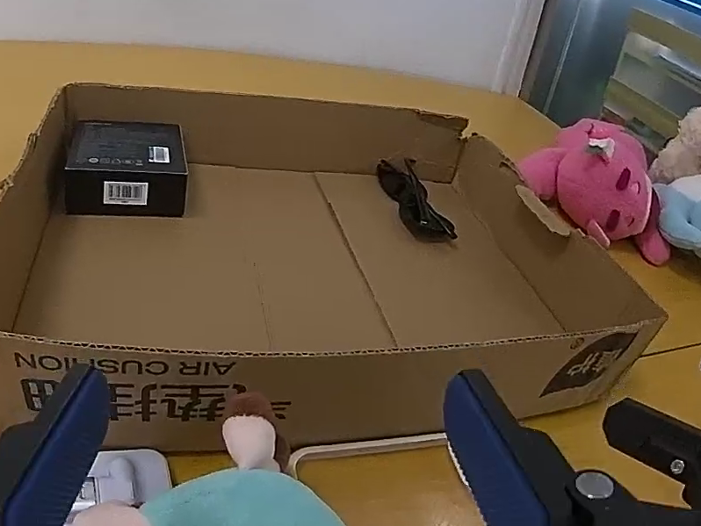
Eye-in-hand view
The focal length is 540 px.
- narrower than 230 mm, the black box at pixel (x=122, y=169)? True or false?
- True.
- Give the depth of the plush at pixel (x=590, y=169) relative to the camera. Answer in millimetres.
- About 539 mm.
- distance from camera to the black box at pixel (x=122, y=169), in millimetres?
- About 408 mm.
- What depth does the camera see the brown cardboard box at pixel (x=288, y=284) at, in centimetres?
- About 39.4 cm.
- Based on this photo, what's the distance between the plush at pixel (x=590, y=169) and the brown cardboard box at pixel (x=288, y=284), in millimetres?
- About 393 mm.
